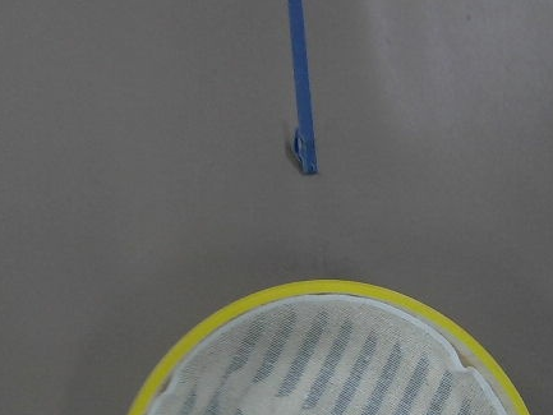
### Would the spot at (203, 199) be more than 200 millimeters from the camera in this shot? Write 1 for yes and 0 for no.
1

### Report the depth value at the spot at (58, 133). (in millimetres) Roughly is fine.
Approx. 392 millimeters.

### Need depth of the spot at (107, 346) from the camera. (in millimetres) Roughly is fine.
Approx. 356 millimeters.

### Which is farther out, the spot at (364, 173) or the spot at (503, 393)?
The spot at (364, 173).

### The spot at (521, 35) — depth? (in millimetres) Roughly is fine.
Approx. 415 millimeters.

